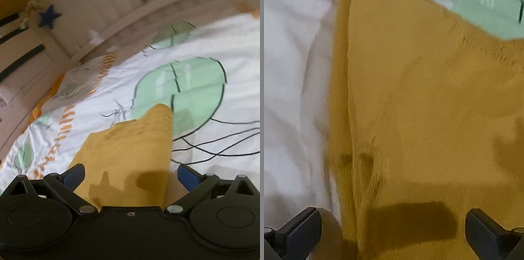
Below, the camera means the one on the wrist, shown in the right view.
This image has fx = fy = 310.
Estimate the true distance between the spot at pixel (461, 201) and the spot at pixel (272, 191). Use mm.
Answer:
96 mm
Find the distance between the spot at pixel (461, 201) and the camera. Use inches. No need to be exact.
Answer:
6 in
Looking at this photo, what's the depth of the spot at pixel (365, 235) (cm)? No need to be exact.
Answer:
14 cm
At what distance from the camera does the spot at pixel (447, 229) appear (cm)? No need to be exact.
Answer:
15 cm
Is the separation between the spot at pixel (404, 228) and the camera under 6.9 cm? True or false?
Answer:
false
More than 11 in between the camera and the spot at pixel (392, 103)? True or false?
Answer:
false
